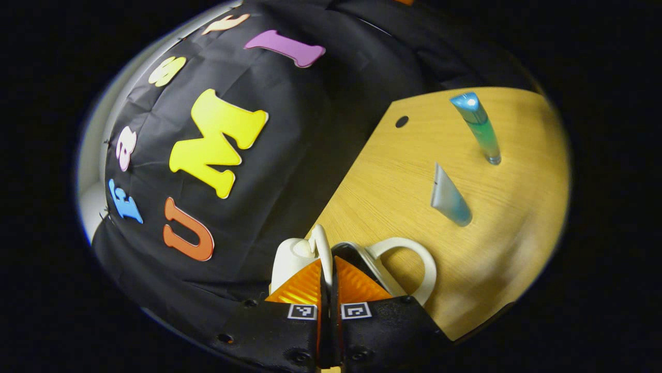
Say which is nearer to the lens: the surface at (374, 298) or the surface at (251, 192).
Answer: The surface at (374, 298).
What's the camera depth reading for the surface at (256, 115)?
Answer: 40.9 centimeters.
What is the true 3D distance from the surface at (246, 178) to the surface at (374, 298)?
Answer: 50.2 centimeters.
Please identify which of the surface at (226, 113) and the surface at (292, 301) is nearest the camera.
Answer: The surface at (292, 301).
